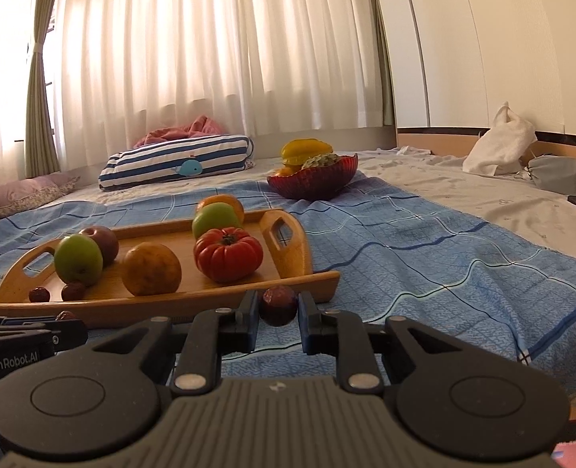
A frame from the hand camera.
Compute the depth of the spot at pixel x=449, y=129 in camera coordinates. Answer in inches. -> 45.5 inches.
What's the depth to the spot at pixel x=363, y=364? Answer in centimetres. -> 6.5 centimetres.
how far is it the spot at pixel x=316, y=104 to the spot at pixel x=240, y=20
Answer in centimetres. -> 71.4 centimetres.
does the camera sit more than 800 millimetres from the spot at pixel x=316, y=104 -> Yep.
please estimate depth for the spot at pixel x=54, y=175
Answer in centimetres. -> 135.8 centimetres.
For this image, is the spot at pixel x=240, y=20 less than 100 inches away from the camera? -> Yep.
